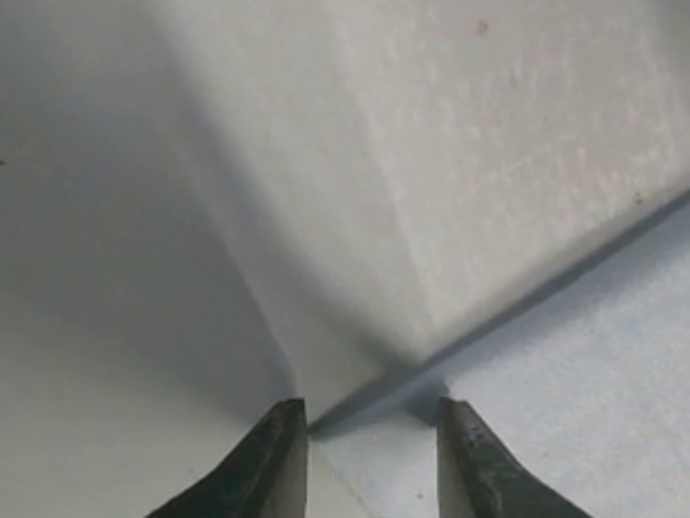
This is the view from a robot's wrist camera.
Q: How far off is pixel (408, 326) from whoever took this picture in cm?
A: 14.8
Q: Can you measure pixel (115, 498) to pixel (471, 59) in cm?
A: 9.5
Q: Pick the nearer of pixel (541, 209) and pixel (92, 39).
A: pixel (92, 39)
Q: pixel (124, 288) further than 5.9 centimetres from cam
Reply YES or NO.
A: YES
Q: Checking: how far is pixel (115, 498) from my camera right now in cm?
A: 15.2
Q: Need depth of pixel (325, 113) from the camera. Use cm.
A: 13.2
